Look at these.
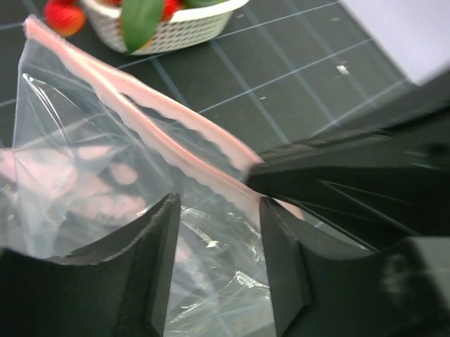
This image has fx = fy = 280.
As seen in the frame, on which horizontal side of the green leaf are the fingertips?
right
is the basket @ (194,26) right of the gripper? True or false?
false
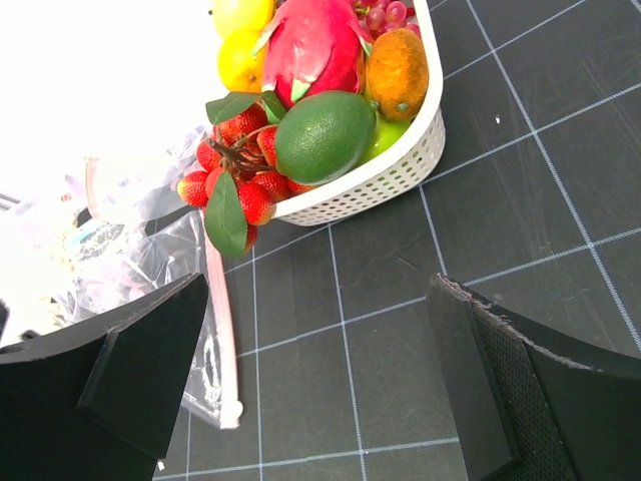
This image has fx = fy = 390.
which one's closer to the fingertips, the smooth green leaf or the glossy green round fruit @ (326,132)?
the glossy green round fruit
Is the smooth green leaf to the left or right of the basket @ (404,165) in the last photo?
left
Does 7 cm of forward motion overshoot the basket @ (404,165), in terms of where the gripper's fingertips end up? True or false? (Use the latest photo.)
false
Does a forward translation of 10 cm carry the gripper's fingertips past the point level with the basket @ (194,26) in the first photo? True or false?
false
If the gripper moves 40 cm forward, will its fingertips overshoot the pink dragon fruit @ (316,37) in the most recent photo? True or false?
true
